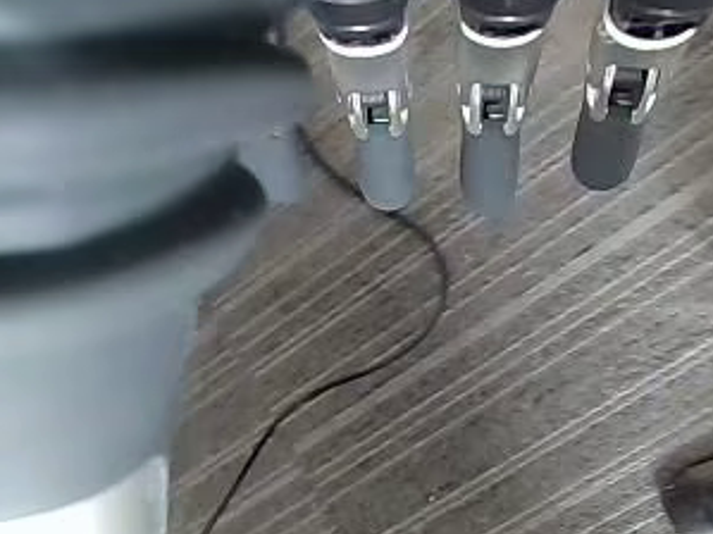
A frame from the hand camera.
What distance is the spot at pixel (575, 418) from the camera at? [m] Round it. 0.60 m.
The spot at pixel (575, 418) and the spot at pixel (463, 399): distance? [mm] 94 mm.
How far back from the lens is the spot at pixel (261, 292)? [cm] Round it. 69 cm.
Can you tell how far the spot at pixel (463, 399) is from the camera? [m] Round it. 0.63 m.
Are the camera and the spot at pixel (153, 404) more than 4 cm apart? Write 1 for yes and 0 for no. 1
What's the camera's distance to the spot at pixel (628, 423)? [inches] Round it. 23 in.
